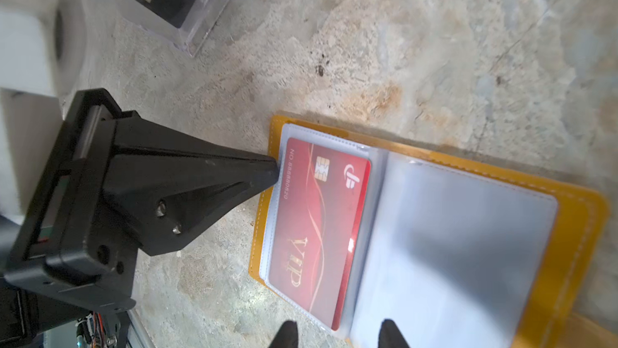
Looking through the camera, the red VIP credit card @ x=323, y=180 is about 146mm away.
Physically, the red VIP credit card @ x=323, y=180 is about 85mm in length.
